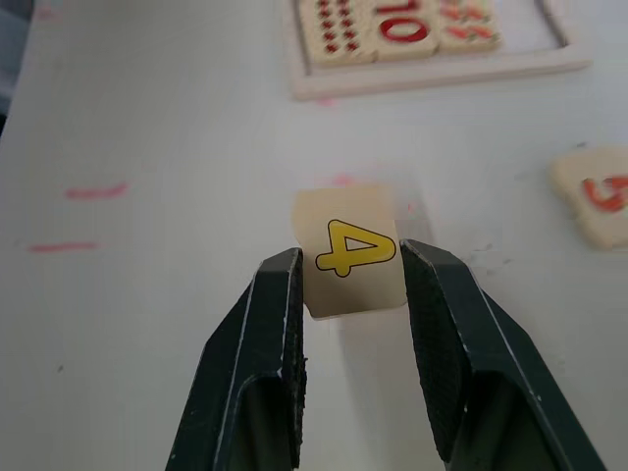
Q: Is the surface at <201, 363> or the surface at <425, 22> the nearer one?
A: The surface at <201, 363>
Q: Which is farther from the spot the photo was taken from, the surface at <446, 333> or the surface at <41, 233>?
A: The surface at <41, 233>
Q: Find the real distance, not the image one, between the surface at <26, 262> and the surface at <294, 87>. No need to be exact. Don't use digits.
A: Twelve centimetres
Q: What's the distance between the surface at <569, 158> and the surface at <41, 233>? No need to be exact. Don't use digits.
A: Nineteen centimetres
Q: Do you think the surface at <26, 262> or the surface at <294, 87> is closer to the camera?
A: The surface at <26, 262>
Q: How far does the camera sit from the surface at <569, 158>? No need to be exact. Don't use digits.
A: Fourteen centimetres
